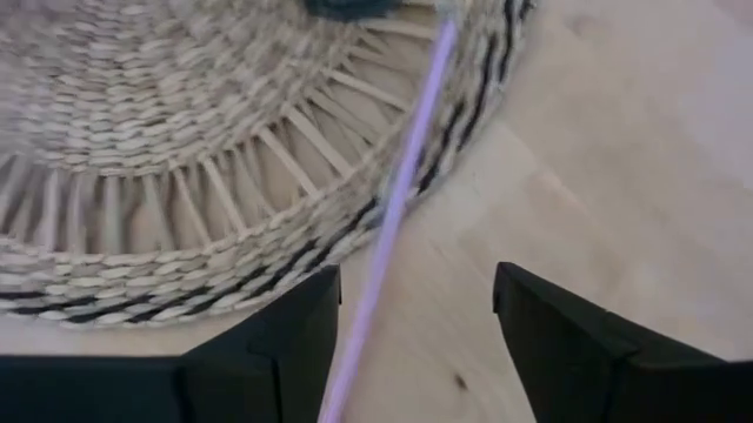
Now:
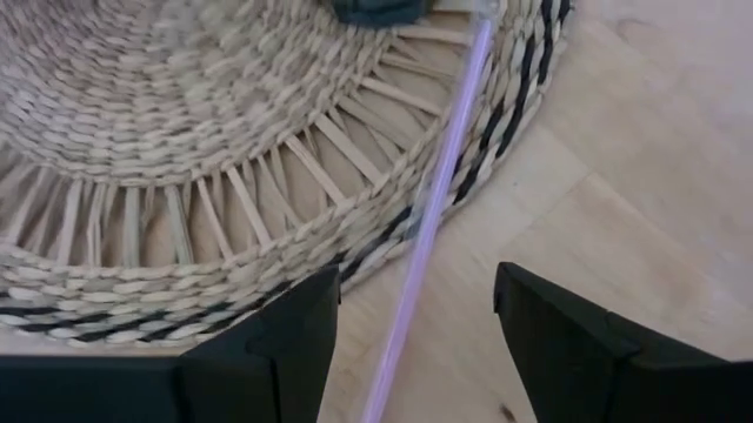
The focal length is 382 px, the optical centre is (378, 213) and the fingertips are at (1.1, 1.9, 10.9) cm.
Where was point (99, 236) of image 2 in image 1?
[81, 224]
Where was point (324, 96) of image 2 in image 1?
[295, 89]
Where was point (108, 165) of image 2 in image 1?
[86, 154]
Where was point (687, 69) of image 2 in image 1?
[632, 68]
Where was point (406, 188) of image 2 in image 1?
[373, 180]
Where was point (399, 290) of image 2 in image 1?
[366, 276]
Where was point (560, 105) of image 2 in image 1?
[517, 100]
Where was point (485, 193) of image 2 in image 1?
[446, 185]
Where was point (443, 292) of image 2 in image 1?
[407, 277]
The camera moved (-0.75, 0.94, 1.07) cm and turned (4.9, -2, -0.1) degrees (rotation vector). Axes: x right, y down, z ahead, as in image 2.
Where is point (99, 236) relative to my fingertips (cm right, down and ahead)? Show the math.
Match in image 1: (81, 224)
Lens distortion: small
Without the rotation = (81, 224) rotated by (-4.9, 2, 0.1) degrees = (100, 256)
Disparity in y = 256 − 236 = 20 px
Pixels from centre = 256 − 213 = 43 px
Depth = (focal length × move down − pixels from centre × move ahead) ÷ disparity = (382 × 0.94 − 43 × 1.07) ÷ 20 = (359.08 − 46.01) ÷ 20 = 313.07 ÷ 20 = 15.7 cm
Right of the camera = (x − centre x) × depth ÷ focal length = (99 − 378) × 15.7 ÷ 382 = -11.5 cm
Down from the camera = (y − centre y) × depth ÷ focal length = (236 − 213) × 15.7 ÷ 382 = 0.9 cm
Offset = (right, down, depth) − fingertips = (-11.5, 0.9, 15.7) − (1.1, 1.9, 10.9) = (-12.6, -1.0, 4.8) cm
Is that point where the fingertips would close? no
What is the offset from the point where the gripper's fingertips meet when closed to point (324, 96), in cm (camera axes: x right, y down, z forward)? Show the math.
Match in image 1: (295, 89)
Lens distortion: small
Without the rotation = (295, 89) rotated by (-4.9, 2, 0.1) degrees = (311, 125)
Disparity in y = 125 − 96 = 29 px
Pixels from centre = 125 − 213 = -88 px
Depth = (focal length × move down − pixels from centre × move ahead) ÷ disparity = (382 × 0.94 − (-88) × 1.07) ÷ 29 = (359.08 − (-94.16)) ÷ 29 = 453.24 ÷ 29 = 15.6 cm
Right of the camera = (x − centre x) × depth ÷ focal length = (324 − 378) × 15.6 ÷ 382 = -2.2 cm
Down from the camera = (y − centre y) × depth ÷ focal length = (96 − 213) × 15.6 ÷ 382 = -4.8 cm
Offset = (right, down, depth) − fingertips = (-2.2, -4.8, 15.6) − (1.1, 1.9, 10.9) = (-3.3, -6.7, 4.7) cm
Is that point where the fingertips would close? no
